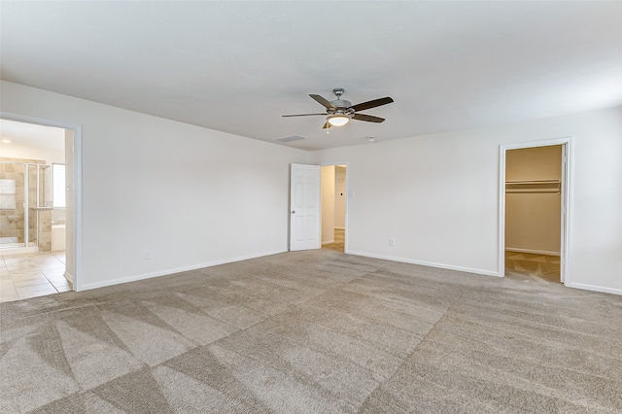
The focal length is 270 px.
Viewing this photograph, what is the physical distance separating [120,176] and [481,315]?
16.4ft

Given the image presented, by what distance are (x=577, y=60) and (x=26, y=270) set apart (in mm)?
7799

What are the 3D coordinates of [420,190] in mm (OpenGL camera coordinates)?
(2128, 312, -5352)

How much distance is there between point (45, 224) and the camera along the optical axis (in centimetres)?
631

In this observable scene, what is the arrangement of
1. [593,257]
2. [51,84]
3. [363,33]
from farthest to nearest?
[593,257] → [51,84] → [363,33]

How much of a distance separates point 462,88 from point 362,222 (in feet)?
11.6

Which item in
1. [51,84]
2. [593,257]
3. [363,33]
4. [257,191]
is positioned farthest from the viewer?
[257,191]

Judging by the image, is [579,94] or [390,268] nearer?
[579,94]

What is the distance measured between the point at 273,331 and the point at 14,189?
27.2 ft

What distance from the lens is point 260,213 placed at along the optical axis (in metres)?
6.00

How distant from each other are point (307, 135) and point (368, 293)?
314 centimetres

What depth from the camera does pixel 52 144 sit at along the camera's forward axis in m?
6.40

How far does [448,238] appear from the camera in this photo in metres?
5.03

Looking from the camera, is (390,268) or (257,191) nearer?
(390,268)

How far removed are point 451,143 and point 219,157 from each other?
4.28m

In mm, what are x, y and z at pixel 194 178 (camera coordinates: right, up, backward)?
(-2035, 502, -4816)

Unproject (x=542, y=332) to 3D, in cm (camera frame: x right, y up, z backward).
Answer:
(220, -119, -261)

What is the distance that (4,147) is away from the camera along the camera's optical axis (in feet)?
21.0

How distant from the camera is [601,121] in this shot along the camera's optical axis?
3.78 metres

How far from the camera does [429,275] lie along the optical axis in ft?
15.0

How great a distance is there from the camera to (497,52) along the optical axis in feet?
7.70

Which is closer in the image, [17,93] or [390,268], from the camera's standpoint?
[17,93]

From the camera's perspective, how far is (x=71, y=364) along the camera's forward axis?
2041mm
